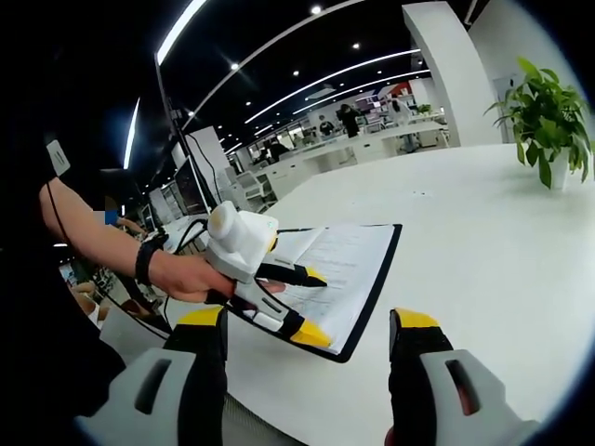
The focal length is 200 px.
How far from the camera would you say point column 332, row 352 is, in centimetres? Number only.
21.4
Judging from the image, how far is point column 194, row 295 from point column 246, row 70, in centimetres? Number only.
439.9
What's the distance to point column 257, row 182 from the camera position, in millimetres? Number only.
3331
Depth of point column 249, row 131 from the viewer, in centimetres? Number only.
523.3
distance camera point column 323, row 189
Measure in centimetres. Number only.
90.8
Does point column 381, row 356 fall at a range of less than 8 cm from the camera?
No
